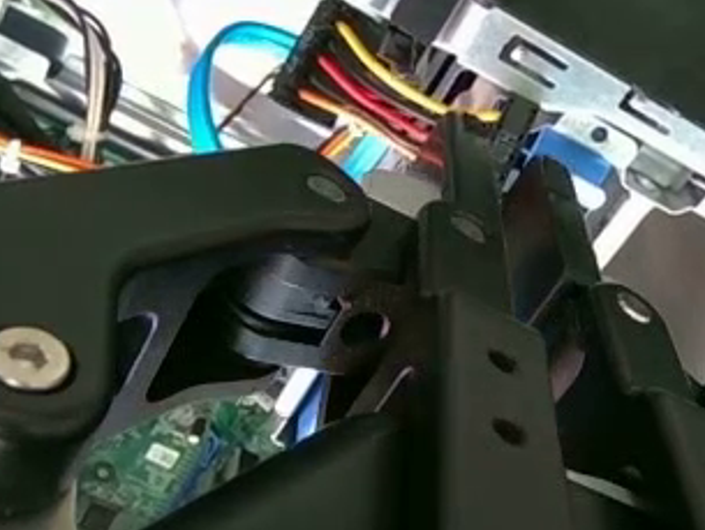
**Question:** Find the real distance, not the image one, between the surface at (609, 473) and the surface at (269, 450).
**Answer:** Approximately 32.4 cm.

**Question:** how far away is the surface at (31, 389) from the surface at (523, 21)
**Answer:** Approximately 11.0 cm.

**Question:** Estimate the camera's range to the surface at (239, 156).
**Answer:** 11.1 cm from the camera.

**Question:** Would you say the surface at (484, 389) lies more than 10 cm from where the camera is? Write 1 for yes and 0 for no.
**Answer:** 0

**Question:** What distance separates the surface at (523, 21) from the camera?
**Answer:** I'd estimate 15.2 cm.

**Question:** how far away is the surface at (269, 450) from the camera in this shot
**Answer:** 41.5 cm.

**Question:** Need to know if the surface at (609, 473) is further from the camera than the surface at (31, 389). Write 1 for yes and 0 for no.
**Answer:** 1

